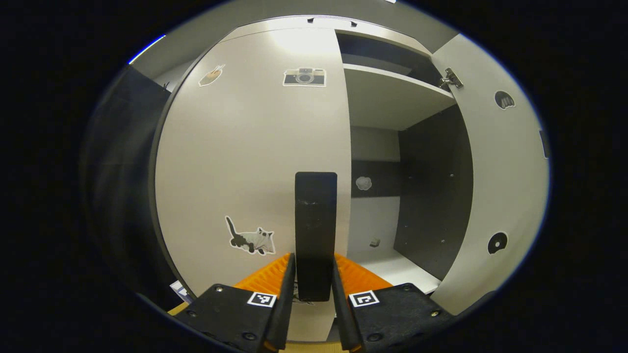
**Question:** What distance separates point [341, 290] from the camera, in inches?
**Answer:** 2.9 inches

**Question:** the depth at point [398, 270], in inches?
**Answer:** 12.0 inches

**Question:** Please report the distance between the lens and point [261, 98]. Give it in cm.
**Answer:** 15.1 centimeters

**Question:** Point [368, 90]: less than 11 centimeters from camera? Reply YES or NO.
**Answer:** NO

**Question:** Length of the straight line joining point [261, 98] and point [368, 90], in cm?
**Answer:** 19.0 centimeters

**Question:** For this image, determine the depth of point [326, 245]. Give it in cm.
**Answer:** 12.0 centimeters

